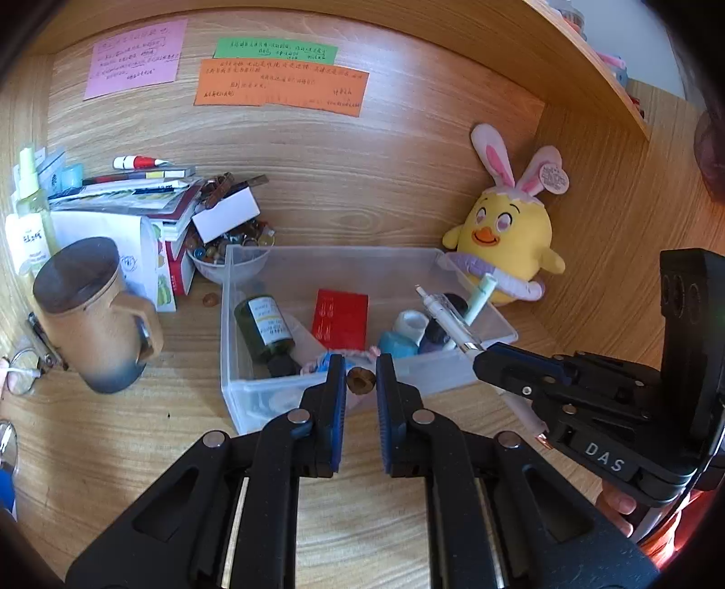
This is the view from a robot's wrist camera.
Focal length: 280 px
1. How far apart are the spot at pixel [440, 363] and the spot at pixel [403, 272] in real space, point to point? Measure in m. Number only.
0.165
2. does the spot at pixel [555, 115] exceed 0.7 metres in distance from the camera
no
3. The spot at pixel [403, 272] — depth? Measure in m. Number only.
0.352
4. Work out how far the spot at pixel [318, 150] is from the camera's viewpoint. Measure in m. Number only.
0.323
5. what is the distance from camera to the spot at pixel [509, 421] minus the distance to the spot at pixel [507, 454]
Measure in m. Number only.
0.187
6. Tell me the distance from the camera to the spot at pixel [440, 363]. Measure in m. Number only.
0.209
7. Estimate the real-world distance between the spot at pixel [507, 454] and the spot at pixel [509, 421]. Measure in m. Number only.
0.240
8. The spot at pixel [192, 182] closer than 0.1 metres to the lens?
no
